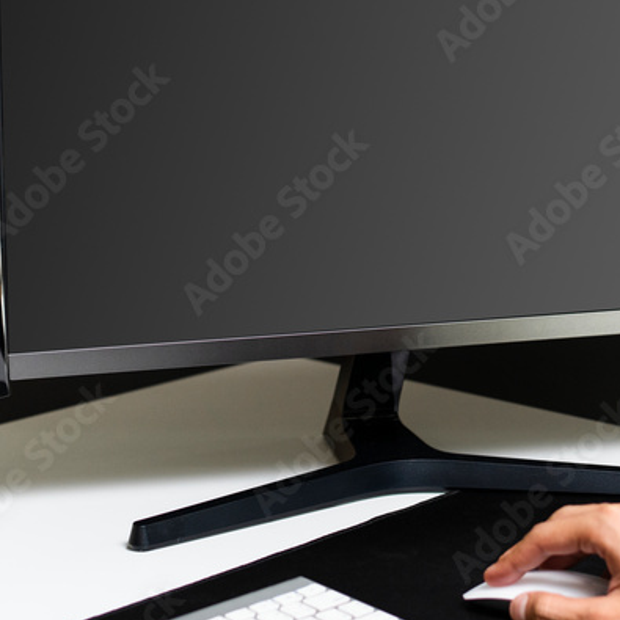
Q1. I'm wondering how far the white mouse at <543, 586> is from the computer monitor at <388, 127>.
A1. approximately 31 cm

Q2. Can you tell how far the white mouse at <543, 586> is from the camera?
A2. approximately 135 cm

